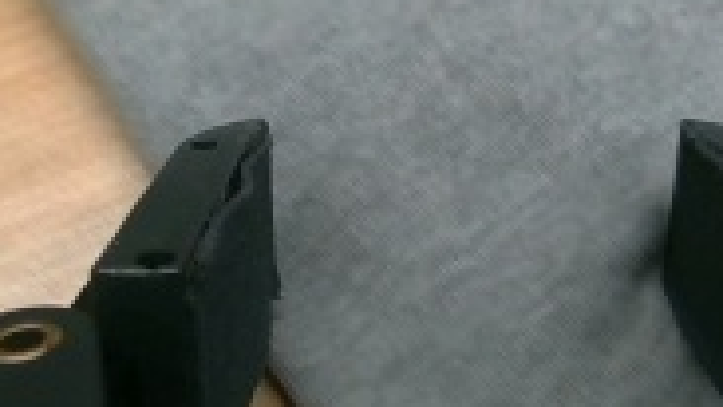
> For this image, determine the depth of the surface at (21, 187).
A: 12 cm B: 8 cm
A
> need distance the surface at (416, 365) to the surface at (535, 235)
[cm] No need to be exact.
2 cm
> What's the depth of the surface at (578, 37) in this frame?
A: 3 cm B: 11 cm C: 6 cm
B
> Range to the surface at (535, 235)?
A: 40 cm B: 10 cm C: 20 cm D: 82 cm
B
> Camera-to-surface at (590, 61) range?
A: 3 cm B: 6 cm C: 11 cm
C
